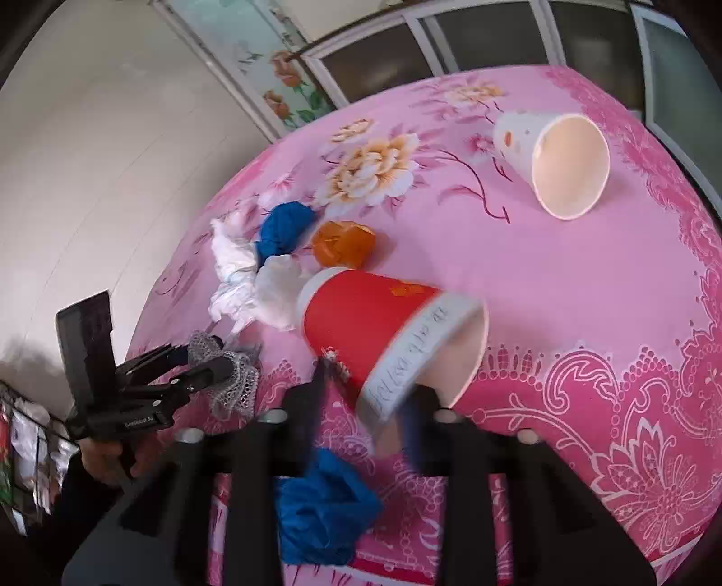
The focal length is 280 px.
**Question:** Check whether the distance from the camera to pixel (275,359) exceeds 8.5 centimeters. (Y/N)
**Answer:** Y

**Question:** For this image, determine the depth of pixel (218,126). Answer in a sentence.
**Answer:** It's roughly 133.7 centimeters from the lens.

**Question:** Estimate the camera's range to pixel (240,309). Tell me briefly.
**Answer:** 22.9 centimeters from the camera.

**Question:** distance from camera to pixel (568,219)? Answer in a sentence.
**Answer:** I'd say 14.9 centimeters.

